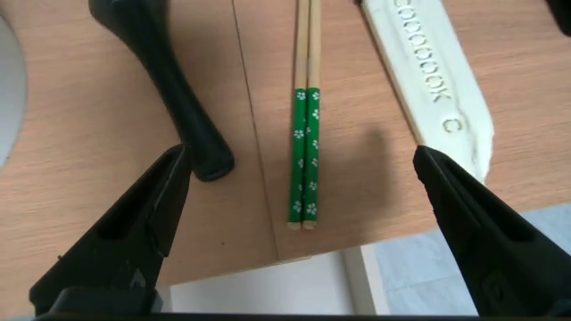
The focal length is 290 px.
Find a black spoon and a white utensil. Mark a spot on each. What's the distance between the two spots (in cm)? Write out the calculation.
Black spoon: pixel (174, 80), depth ≈ 16.3 cm
White utensil: pixel (428, 80), depth ≈ 16.5 cm
Gap in the image plane ≈ 14.3 cm
Depth gap = 16.5 - 16.3 = 0.2 cm
Distance = √(gap in the image plane² + depth gap²) = √(14.3² + 0.2²) = 14.3 cm
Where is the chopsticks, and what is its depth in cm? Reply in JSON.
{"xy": [306, 133], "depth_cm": 15.9}
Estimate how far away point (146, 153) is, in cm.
15.9
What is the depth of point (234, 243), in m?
0.147
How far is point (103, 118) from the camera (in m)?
0.165
